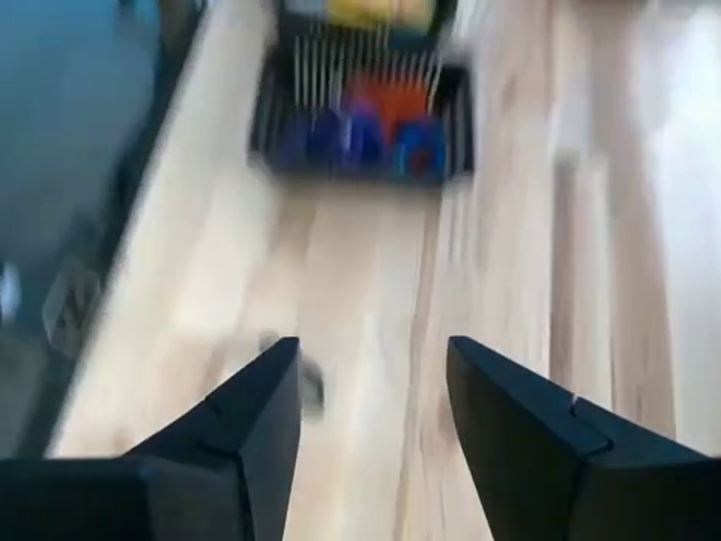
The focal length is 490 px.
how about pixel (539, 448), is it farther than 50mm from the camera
yes
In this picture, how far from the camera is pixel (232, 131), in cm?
Maybe 39.6cm.
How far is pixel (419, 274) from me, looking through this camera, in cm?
Maybe 36.5cm.
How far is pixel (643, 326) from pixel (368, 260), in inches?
Roughly 8.2in.
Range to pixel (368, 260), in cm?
36.6cm, roughly.
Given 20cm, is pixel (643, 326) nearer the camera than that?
no
